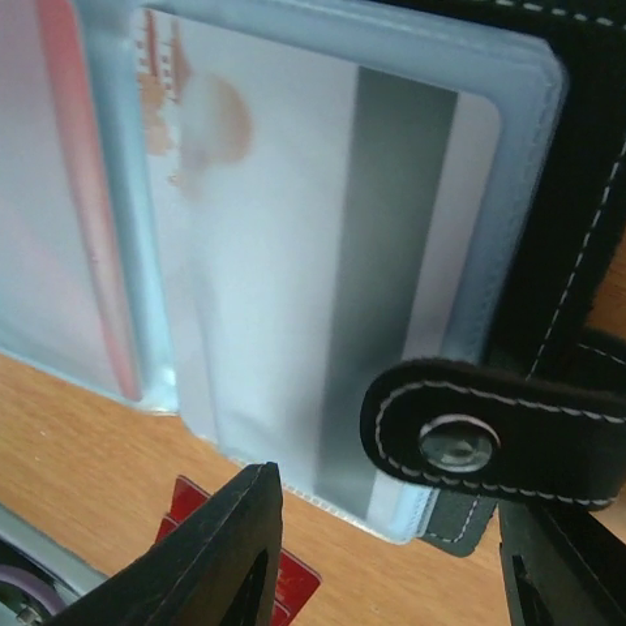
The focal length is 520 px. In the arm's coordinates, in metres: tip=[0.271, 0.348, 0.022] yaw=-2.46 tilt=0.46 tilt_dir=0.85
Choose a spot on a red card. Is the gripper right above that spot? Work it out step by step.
Red card: at (299, 581)
Spot straight below the gripper: (390, 490)
Offset right in the image ~ -0.036 m
Offset up in the image ~ -0.071 m
Image right, in the arm's axes = (cos(yaw), sin(yaw)) = (cos(-2.46), sin(-2.46)) = (-0.777, -0.630)
Image up, in the arm's axes = (-sin(yaw), cos(yaw)) = (0.630, -0.777)
Move = offset right * image right + offset up * image up = -0.036 * (-0.777, -0.630) + (-0.071) * (0.630, -0.777) = (-0.017, 0.078) m
New position = tip + move = (0.271, 0.348) + (-0.017, 0.078) = (0.254, 0.426) m
Distance to move = sqrt((-0.017)**2 + 0.078**2) = 0.080 m
Lined up (within 0.02 m)? 0.080 >= 0.02, so no
